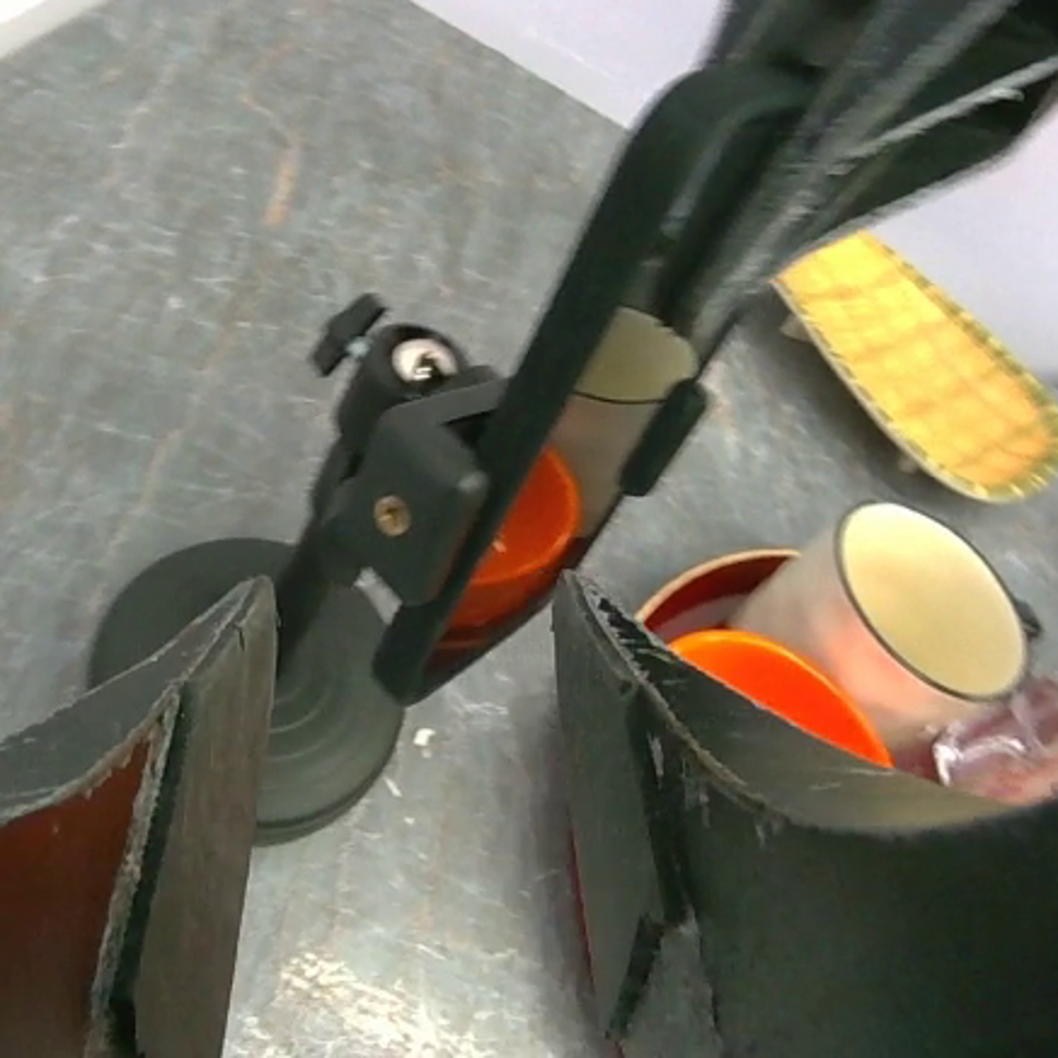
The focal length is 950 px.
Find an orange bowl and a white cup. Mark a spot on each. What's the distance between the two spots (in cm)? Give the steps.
Orange bowl: at (759, 669), depth ≈ 35.9 cm
White cup: at (887, 599), depth ≈ 38.0 cm
Difference in the image plane ≈ 6.4 cm
Depth difference = 38.0 − 35.9 = 2.1 cm
Total distance = √(difference in the image plane² + depth difference²) = √(6.4² + 2.1²) = 6.7 cm
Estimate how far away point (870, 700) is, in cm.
35.4
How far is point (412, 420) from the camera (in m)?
0.178
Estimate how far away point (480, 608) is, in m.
0.223
